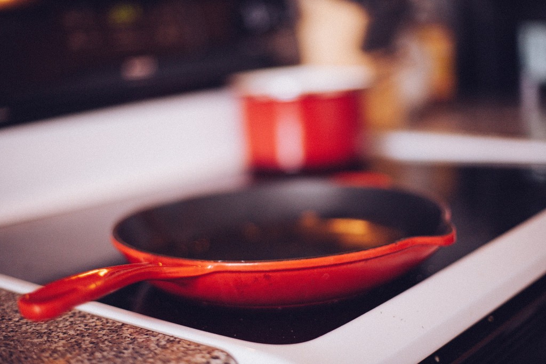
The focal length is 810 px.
In this image, the depth of the black interior of skillet near 273,211 is roughly 77.0 centimeters.
The camera is separated from the red cast iron skillet near 257,273 by 51.3 centimeters.
In the real world, the longest dimension of the black interior of skillet near 273,211 is about 29.0 centimeters.
